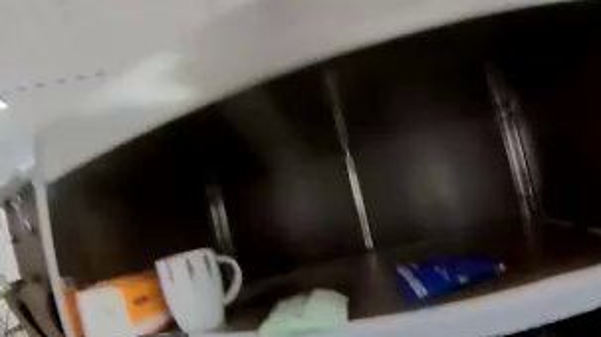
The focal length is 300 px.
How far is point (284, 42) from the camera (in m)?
0.227
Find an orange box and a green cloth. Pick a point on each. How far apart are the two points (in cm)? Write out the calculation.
Orange box: at (114, 308), depth ~ 30.4 cm
Green cloth: at (304, 314), depth ~ 29.9 cm
Offset across the image ~ 24.1 cm
Depth offset = 30.4 - 29.9 = 0.5 cm
Distance = sqrt(offset across the image**2 + depth offset**2) = sqrt(24.1**2 + 0.5**2) = 24.1 cm
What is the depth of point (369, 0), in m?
0.213
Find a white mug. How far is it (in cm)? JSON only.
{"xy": [193, 284], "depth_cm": 32.7}
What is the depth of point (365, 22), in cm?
21.4
